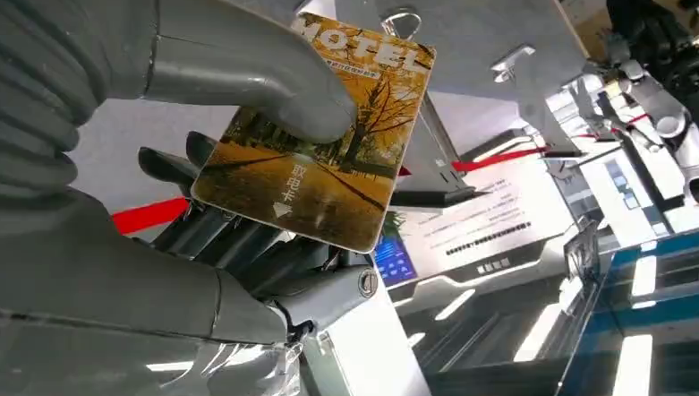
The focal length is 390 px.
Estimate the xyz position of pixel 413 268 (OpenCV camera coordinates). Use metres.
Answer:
(1.431, 1.585, 8.785)

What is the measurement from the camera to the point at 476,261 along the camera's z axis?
7956mm

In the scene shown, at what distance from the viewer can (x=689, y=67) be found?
1.589 m

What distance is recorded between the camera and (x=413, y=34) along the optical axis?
2297 mm

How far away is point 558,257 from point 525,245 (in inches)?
22.81

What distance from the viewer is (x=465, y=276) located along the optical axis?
813.8 centimetres

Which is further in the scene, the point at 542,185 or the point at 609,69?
the point at 542,185

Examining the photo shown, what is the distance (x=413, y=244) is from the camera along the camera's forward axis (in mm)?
8668

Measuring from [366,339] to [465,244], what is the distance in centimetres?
503.0

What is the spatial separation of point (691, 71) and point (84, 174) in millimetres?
3058

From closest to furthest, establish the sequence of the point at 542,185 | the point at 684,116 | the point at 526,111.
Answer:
the point at 684,116 < the point at 526,111 < the point at 542,185

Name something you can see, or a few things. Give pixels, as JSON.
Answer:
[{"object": "word MOTEL", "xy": [321, 157]}]

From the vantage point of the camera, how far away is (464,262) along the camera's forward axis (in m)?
8.098

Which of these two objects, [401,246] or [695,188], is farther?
[401,246]

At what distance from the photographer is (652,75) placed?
5.487ft

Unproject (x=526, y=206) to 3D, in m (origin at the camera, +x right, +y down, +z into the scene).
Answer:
(3.327, 0.158, 7.305)

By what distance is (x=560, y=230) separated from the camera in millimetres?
7051

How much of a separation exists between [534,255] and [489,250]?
83.4cm
